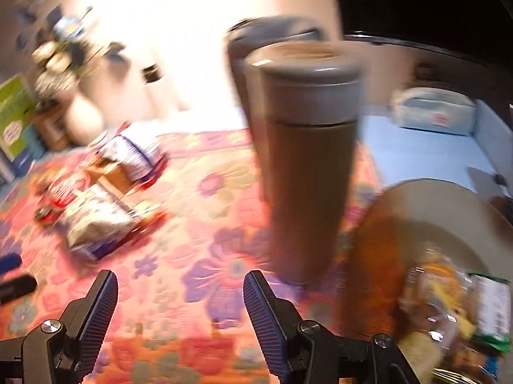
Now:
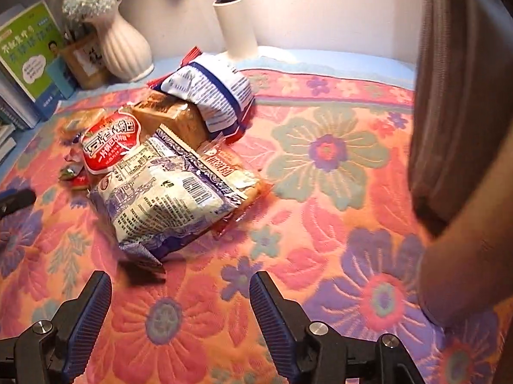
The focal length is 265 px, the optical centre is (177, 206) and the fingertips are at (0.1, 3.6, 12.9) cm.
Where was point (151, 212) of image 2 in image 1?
[89, 227]
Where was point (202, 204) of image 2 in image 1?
[118, 221]
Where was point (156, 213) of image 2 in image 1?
[91, 227]
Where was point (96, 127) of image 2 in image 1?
[60, 180]
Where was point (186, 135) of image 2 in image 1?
[117, 183]
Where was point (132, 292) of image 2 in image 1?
[80, 282]
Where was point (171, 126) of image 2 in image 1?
[107, 178]
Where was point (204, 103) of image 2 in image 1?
[127, 161]
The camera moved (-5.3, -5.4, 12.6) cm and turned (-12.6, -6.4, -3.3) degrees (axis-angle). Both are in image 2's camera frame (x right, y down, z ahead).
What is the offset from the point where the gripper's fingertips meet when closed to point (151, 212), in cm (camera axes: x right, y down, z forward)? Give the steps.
Match in image 1: (89, 227)
Lens distortion: small
Corrected for the turn = (89, 227) rotated by (12.6, 6.4, 3.3) degrees = (121, 164)
Shift in y = 164 - 212 = -48 px
Pixels from centre = 164 - 206 = -42 px
Depth = (focal length * move down - pixels from centre * move ahead) / shift = (265 * (-5.4) - (-42) * 12.6) / (-48) = (-1431 - (-529.2)) / (-48) = -901.8 / (-48) = 18.8 cm
Right of the camera = (x - centre x) * depth / focal length = (151 - 177) * 18.8 / 265 = -1.8 cm
Down from the camera = (y - centre y) * depth / focal length = (212 - 206) * 18.8 / 265 = 0.4 cm
Offset = (right, down, depth) - fingertips = (-1.8, 0.4, 18.8) - (0.1, 3.6, 12.9) = (-1.9, -3.2, 5.9) cm
Between the fingers? no
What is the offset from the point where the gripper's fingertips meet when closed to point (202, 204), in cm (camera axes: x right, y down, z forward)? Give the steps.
Match in image 1: (118, 221)
Lens distortion: small
Corrected for the turn = (118, 221) rotated by (12.6, 6.4, 3.3) degrees = (149, 160)
Shift in x = 149 - 202 = -53 px
Pixels from centre = 149 - 177 = -28 px
Depth = (focal length * move right - pixels from centre * move ahead) / shift = (265 * (-5.3) - (-28) * 12.6) / (-53) = (-1404.5 - (-352.8)) / (-53) = -1051.7 / (-53) = 19.8 cm
Right of the camera = (x - centre x) * depth / focal length = (202 - 177) * 19.8 / 265 = 1.9 cm
Down from the camera = (y - centre y) * depth / focal length = (204 - 206) * 19.8 / 265 = -0.1 cm
Offset = (right, down, depth) - fingertips = (1.9, -0.1, 19.8) - (0.1, 3.6, 12.9) = (1.8, -3.7, 6.9) cm
Between the fingers? no
